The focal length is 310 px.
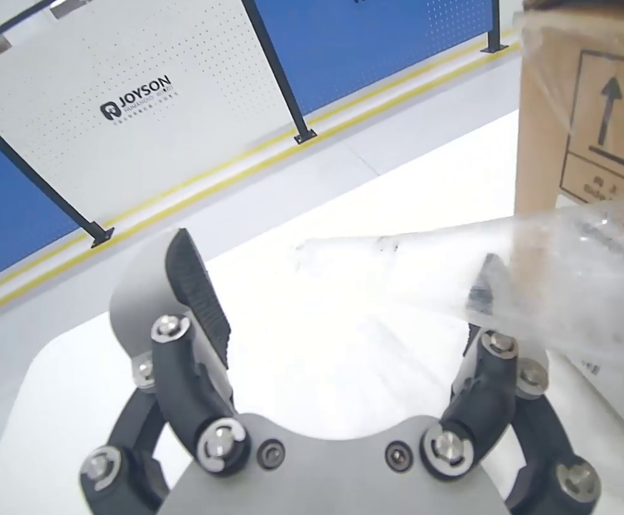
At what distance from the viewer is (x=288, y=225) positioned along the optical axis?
1.104 feet

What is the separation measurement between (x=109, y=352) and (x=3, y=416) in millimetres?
1455

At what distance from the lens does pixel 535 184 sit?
0.119 metres

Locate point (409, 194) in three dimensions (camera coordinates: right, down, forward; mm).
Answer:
(96, -63, 296)

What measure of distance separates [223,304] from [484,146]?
12.06 inches

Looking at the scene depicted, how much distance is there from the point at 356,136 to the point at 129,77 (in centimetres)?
124.7

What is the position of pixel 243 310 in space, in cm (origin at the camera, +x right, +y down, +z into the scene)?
(-6.1, 4.8, 28.2)

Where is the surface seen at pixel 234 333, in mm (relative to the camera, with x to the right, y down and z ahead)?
(-66, 65, 269)

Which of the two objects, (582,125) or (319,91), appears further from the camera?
(319,91)

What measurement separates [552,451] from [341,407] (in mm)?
139

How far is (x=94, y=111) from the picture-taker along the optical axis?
5.196ft

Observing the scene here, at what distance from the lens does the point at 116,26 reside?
1409 mm

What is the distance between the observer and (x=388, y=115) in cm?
180.0

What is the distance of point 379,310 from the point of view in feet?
0.745

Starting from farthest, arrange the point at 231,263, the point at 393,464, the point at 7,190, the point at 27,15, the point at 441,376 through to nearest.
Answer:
the point at 7,190 > the point at 27,15 > the point at 231,263 > the point at 441,376 > the point at 393,464

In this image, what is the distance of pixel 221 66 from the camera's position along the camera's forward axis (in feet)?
5.387

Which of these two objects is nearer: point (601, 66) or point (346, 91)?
point (601, 66)

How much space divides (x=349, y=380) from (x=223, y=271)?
184 mm

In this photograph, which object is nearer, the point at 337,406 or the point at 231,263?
the point at 337,406

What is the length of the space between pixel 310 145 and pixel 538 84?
1935 mm

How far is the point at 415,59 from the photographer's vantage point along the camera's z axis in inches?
72.54

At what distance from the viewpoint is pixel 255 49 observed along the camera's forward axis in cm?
163.9

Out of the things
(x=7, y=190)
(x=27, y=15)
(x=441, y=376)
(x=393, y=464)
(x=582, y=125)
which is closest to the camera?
(x=393, y=464)
